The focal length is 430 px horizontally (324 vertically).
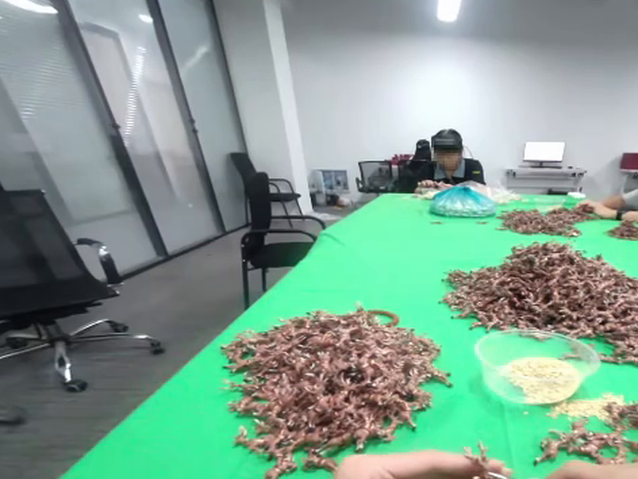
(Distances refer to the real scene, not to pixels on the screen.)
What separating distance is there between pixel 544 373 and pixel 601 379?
3.23 inches

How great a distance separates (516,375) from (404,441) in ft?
0.595

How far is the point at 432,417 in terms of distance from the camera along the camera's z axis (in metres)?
0.391

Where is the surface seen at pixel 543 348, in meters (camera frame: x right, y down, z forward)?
(0.300, 0.185, 0.513)

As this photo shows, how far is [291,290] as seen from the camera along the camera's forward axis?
88.9 centimetres

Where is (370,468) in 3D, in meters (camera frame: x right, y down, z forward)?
(0.023, 0.166, 0.208)

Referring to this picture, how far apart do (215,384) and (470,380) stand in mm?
303

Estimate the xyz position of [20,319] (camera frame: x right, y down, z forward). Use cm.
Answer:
(-118.9, 46.5, 206.7)

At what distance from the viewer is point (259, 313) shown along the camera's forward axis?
0.765 meters

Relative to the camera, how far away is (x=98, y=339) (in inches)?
87.68

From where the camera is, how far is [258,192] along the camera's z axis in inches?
104.51

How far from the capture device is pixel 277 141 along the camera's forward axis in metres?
5.079

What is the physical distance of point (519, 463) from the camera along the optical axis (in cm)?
30.4

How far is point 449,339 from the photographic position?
0.579 meters

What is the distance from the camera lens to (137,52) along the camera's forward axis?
6658 millimetres

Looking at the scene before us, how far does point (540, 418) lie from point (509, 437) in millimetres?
51
